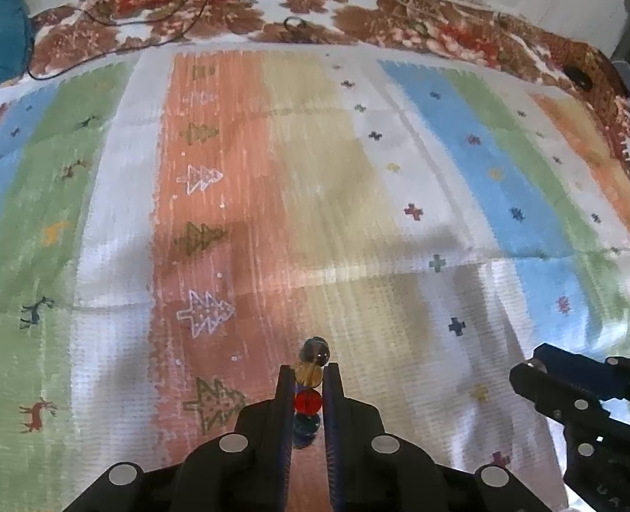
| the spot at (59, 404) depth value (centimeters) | 18.4 |
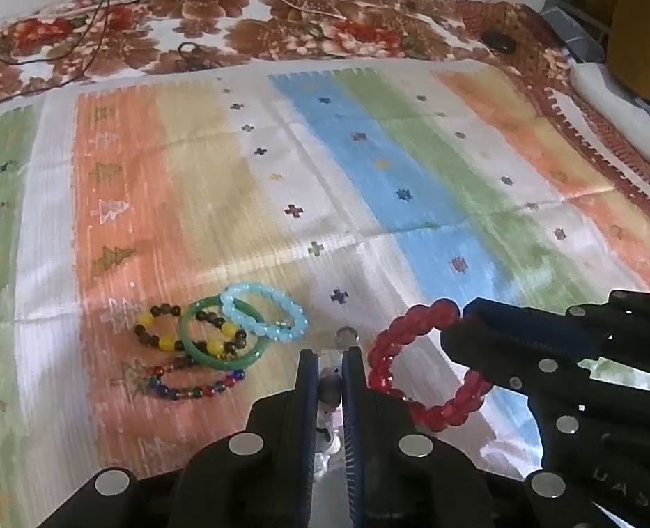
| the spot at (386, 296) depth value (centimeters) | 39.7 |
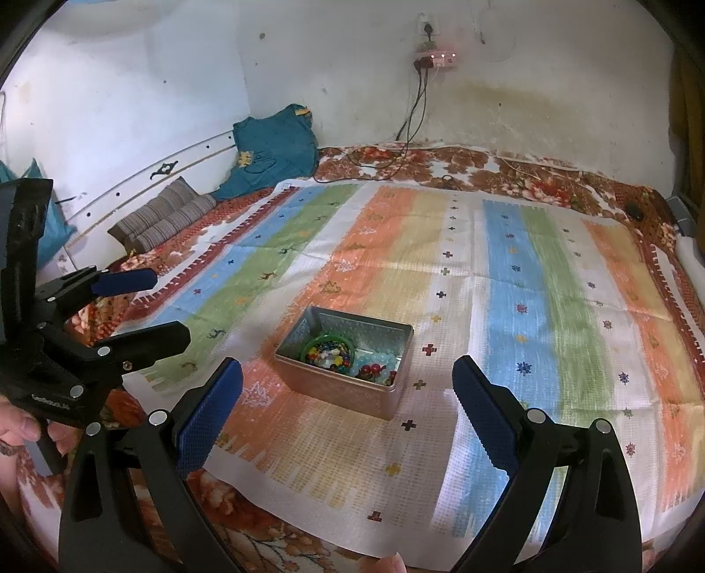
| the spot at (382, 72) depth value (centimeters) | 84.2 |
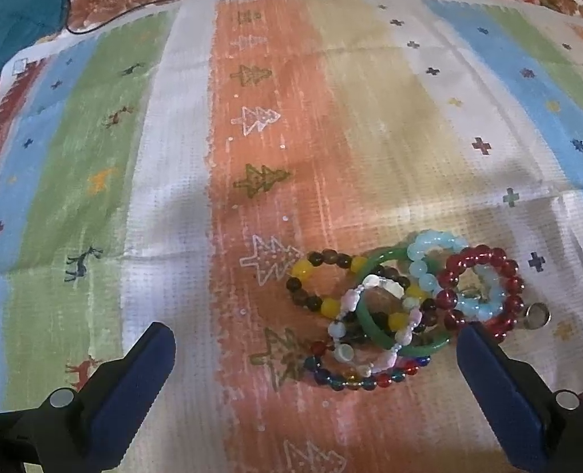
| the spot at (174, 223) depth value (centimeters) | 24.7 |
